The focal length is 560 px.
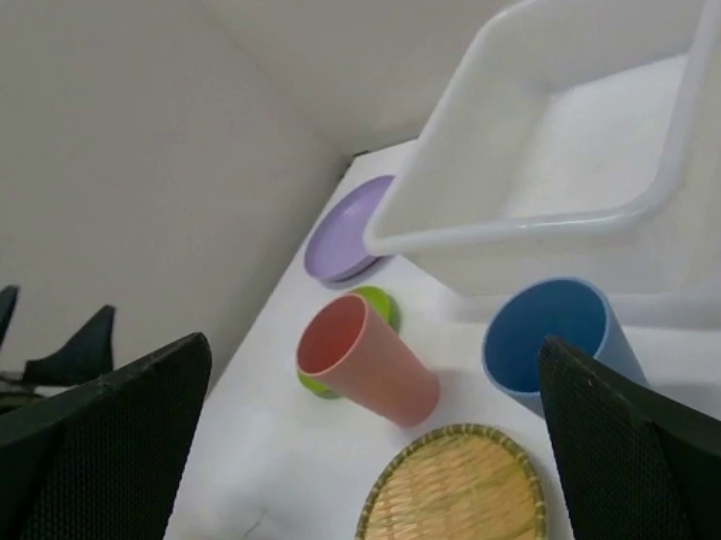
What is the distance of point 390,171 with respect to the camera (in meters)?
0.931

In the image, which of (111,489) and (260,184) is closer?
(111,489)

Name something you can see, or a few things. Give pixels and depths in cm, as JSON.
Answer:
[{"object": "bin", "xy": [539, 230], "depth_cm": 40.0}]

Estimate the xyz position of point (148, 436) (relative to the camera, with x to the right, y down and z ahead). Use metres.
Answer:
(-0.043, 0.034, 0.114)

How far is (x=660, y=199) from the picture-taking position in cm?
34.3

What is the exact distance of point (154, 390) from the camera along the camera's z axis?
118mm

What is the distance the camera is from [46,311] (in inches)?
31.70

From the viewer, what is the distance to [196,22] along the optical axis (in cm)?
95.9

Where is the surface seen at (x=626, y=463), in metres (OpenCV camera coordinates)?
(0.044, 0.032, 0.089)

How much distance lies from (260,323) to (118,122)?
37.7cm

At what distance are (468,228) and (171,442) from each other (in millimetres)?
360

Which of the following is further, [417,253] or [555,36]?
[555,36]

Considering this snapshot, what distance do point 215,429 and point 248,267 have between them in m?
0.305

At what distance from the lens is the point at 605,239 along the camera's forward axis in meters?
0.390

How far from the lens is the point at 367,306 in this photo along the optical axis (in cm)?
48.7

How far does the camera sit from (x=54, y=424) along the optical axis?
0.088 metres

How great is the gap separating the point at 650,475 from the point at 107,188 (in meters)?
0.902

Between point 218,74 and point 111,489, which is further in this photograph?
point 218,74
